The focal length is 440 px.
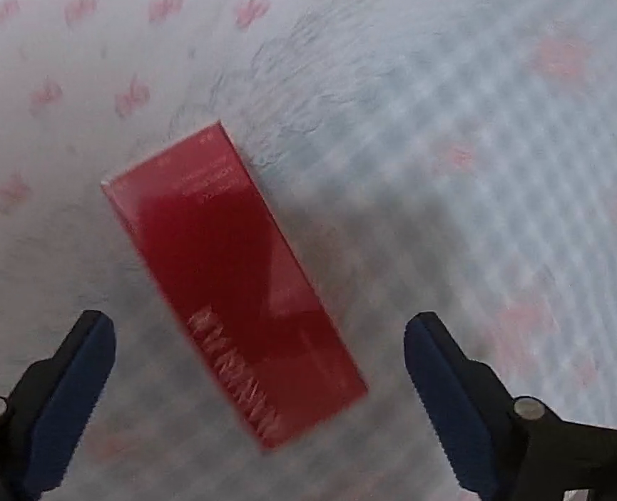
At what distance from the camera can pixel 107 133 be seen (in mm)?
149

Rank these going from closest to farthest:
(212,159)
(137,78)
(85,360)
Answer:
(85,360)
(212,159)
(137,78)

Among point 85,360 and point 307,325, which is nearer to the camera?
point 85,360

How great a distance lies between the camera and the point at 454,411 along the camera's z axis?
0.088 meters

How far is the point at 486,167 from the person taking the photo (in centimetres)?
19.2

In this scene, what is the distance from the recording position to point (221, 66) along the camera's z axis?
0.158 meters

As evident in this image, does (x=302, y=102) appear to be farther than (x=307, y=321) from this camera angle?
Yes

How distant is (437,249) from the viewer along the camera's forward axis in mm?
186

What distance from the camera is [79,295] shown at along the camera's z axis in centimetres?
15.0

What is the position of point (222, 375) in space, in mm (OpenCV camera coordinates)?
(-25, 38, 127)

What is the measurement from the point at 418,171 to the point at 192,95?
3.89 inches

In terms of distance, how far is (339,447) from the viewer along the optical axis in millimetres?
179

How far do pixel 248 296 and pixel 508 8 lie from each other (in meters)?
0.203

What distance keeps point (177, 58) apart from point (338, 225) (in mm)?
92

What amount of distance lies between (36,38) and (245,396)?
0.158 metres

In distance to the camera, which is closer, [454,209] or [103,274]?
[103,274]

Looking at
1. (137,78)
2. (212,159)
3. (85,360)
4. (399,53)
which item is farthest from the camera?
(399,53)

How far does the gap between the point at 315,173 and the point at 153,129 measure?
0.065m

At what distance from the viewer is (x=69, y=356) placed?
8.5cm

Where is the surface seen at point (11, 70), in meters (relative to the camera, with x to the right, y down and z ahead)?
(-0.118, -0.070, 0.135)

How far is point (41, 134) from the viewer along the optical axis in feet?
0.464

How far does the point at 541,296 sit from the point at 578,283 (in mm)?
34

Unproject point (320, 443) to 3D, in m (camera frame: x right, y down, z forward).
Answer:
(0.007, 0.084, 0.177)
